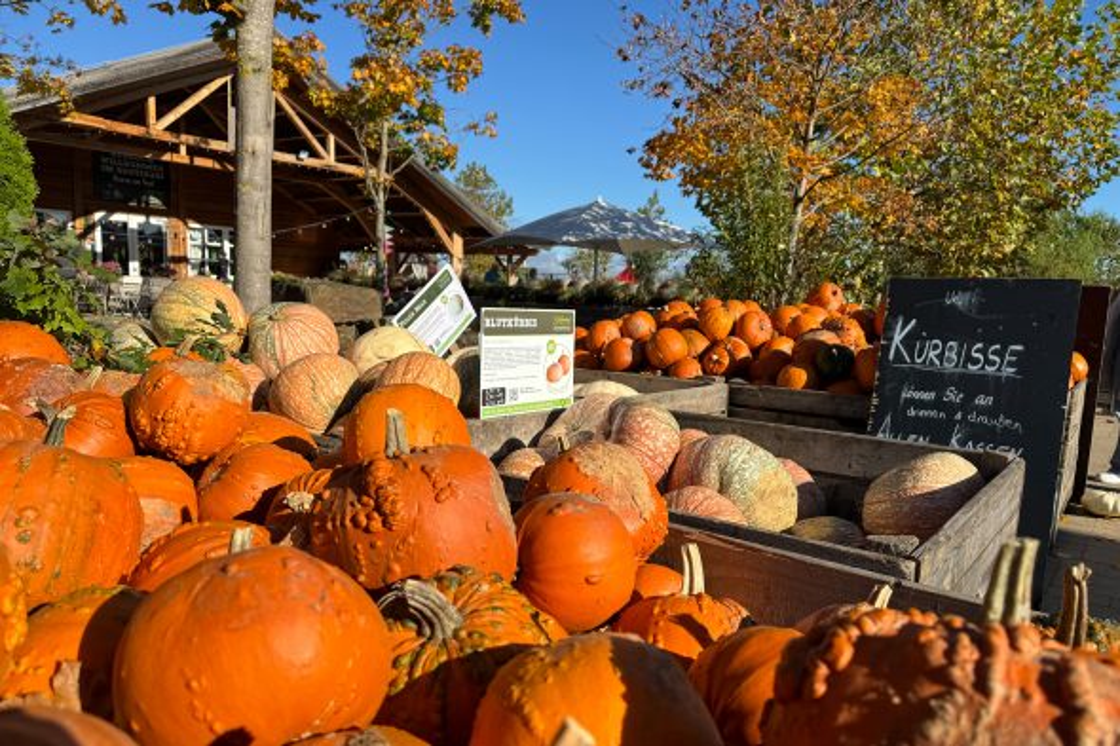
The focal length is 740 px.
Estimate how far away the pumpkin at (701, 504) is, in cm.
277.9
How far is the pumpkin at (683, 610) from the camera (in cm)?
168.3
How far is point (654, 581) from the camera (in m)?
2.05
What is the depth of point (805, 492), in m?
3.43
